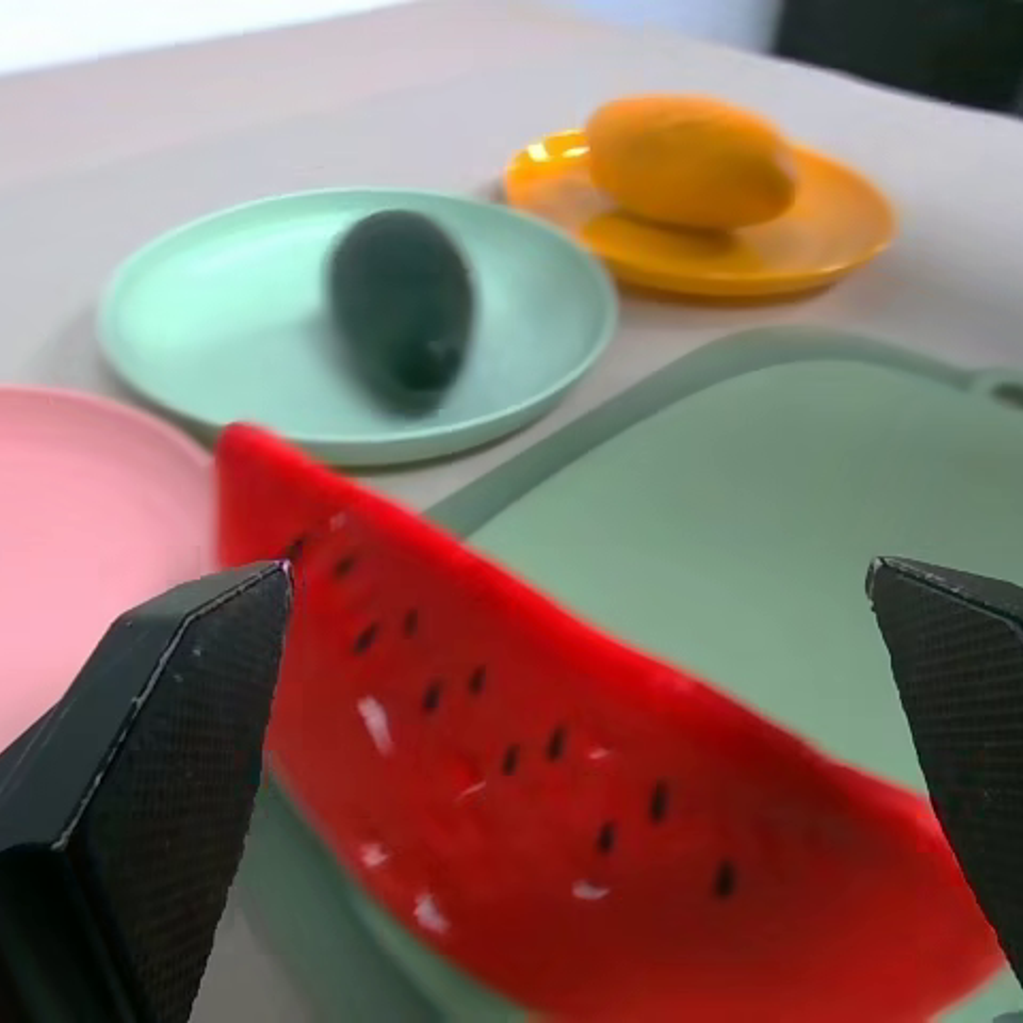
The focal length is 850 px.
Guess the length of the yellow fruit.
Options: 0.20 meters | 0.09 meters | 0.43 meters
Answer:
0.09 meters
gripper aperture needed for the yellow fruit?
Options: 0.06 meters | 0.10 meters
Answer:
0.06 meters
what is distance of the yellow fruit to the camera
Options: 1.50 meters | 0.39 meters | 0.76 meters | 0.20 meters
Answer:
0.39 meters
